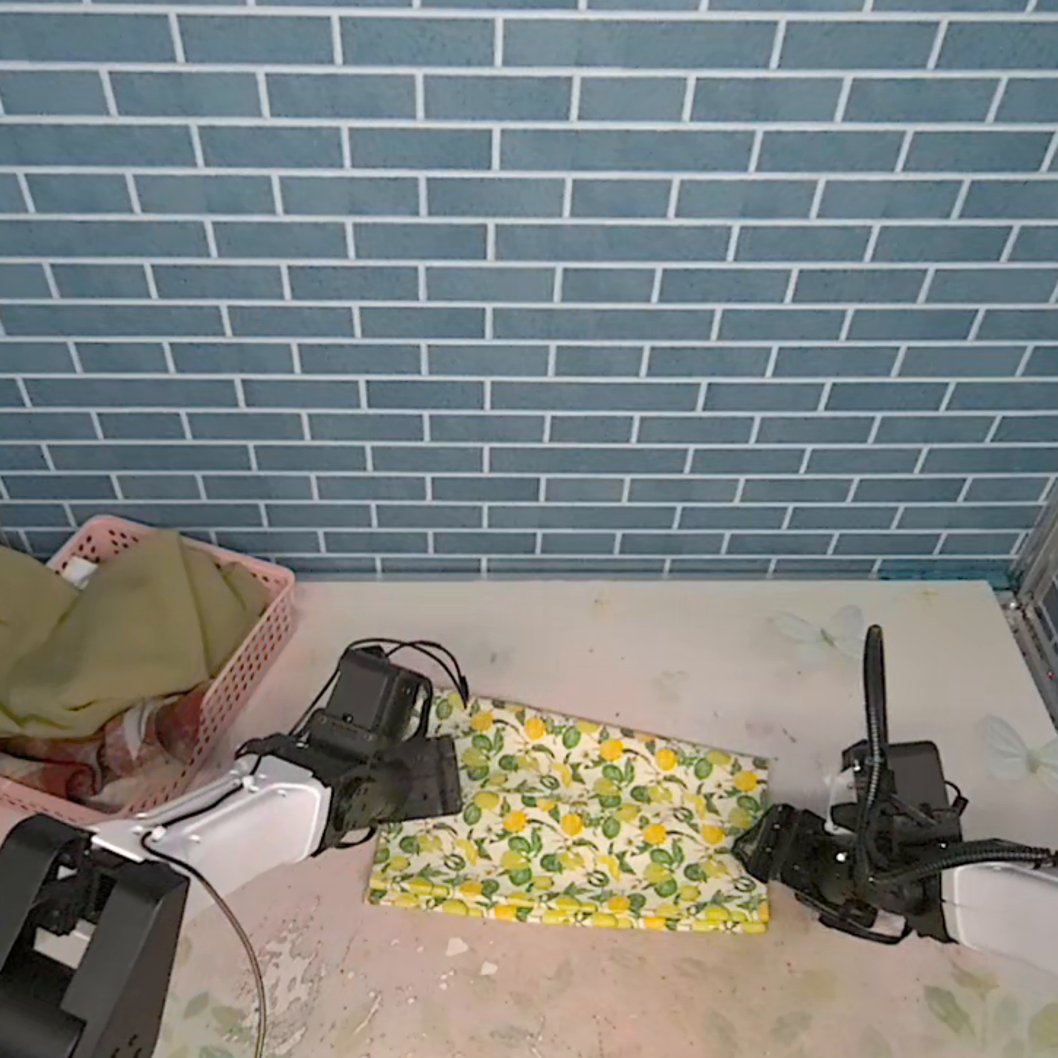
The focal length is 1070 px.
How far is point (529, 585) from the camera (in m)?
1.255
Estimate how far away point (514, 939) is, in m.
0.957
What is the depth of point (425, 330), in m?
1.042
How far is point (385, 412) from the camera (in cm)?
110.6
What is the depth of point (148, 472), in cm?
116.0
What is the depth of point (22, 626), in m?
1.110
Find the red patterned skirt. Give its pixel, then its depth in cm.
(153, 737), 94.1 cm
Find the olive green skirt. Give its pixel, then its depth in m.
(9, 644), 1.088 m
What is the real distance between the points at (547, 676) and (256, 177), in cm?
55.4
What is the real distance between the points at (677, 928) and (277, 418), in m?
0.643
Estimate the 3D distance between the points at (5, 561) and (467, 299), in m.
0.551
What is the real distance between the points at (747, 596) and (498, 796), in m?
0.408
